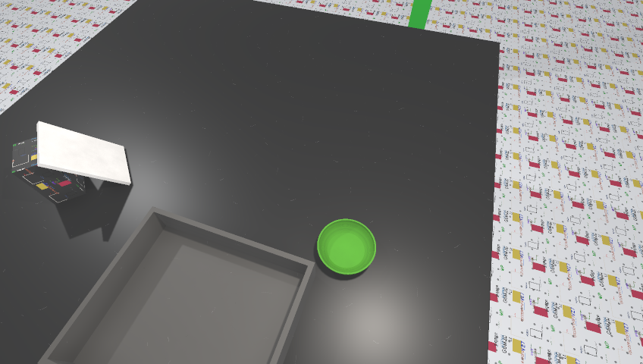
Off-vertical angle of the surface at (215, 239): 0°
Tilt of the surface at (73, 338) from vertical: 0°
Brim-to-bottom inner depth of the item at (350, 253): 1.9 cm
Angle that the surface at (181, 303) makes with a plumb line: 90°
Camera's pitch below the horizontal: 56°
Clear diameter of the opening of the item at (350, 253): 9.2 cm
